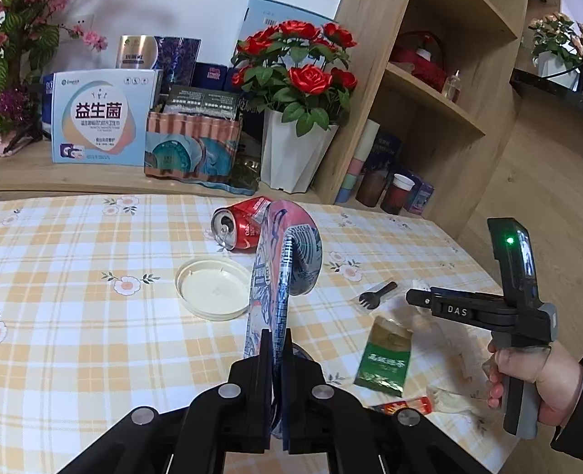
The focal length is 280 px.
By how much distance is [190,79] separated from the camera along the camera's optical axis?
61.2cm

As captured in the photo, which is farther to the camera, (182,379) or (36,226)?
(36,226)

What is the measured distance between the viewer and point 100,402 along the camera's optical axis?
155mm

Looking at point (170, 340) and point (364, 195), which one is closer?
point (170, 340)

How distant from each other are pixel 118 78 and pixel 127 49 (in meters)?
0.139

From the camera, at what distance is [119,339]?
21.1cm

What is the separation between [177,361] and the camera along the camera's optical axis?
0.714 ft

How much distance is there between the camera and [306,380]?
0.079 m

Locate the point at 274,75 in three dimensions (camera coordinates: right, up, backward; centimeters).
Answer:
(-2.8, 32.2, -49.1)

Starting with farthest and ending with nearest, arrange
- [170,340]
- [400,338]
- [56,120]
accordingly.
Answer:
[56,120]
[400,338]
[170,340]

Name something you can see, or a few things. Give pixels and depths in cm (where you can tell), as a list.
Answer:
- flattened blue patterned can (279, 271)
- small red wrapper (404, 403)
- tea sachet (385, 357): 28.0 cm
- crushed red can (236, 229): 34.8 cm
- cream round lid (214, 288): 30.7 cm

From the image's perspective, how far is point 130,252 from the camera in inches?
12.22

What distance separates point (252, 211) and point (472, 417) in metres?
0.423

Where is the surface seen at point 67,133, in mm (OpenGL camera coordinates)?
(-525, 267, -478)

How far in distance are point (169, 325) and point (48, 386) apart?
13.8 cm

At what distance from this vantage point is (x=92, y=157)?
1.754ft

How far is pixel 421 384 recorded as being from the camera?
27.4cm

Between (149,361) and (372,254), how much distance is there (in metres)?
0.408
